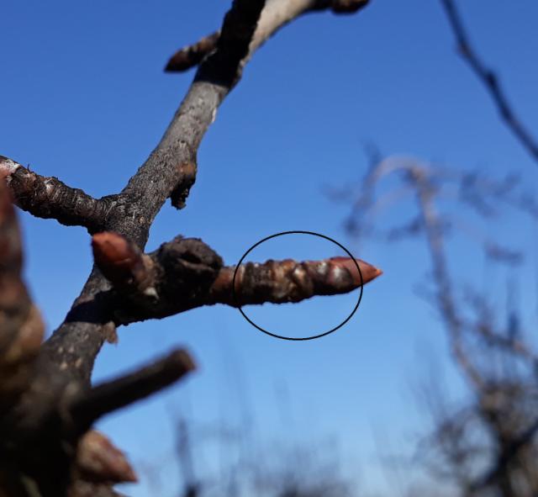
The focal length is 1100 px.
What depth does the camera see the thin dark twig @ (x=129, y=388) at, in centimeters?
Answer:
15.3
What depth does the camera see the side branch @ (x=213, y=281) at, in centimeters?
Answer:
19.7
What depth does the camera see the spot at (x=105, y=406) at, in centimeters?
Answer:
15.7
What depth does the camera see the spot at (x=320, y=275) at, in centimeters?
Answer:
19.0
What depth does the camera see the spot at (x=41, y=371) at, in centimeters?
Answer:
16.7
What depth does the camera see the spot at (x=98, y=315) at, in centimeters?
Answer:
20.4
